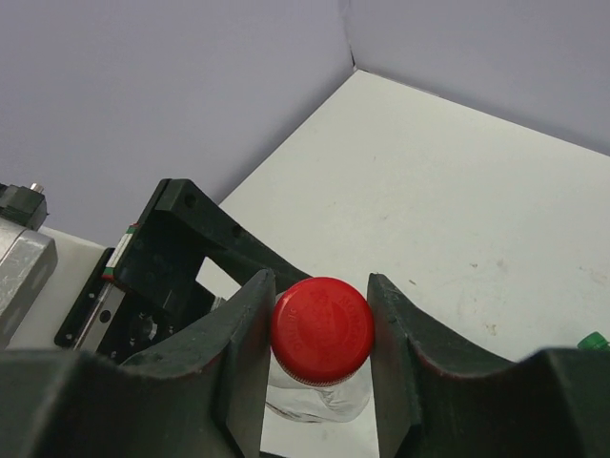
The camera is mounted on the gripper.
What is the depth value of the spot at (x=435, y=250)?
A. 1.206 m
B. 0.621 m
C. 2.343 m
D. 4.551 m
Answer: B
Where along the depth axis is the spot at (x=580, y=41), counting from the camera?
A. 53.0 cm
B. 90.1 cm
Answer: A
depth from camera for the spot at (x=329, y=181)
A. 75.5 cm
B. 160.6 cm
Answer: A
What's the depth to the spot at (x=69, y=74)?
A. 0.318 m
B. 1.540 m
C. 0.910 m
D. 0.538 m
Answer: D
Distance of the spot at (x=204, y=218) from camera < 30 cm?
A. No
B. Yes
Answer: B
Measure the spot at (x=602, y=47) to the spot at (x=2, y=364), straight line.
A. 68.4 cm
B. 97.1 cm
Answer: A
